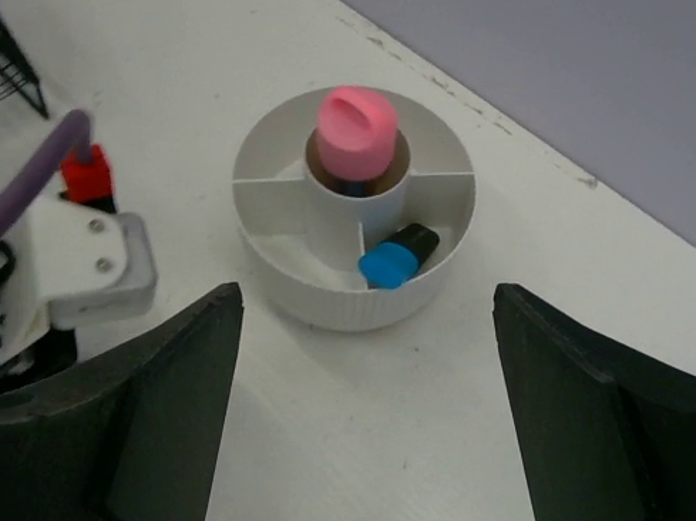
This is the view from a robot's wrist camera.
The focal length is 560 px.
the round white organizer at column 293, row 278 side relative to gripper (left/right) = left
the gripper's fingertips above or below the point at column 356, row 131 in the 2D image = below
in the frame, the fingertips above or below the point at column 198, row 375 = above
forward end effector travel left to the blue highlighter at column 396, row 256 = 0.102 meters
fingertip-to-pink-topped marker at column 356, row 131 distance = 0.143 meters
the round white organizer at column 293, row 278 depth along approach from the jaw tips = 0.091 meters
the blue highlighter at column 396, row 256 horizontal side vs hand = right
